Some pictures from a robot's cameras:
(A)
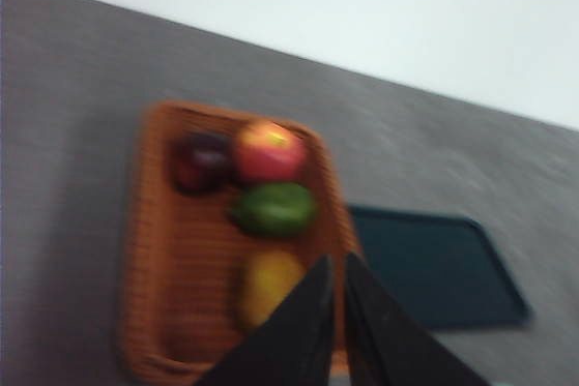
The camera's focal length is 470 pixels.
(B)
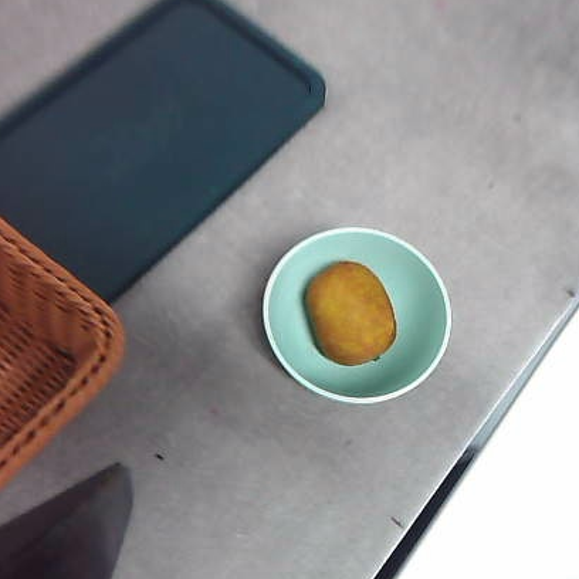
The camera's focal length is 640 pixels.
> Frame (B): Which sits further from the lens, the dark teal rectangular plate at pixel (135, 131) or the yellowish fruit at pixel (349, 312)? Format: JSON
{"estimate": "dark teal rectangular plate"}
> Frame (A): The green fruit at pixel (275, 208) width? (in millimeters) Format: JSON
{"estimate_mm": 53}
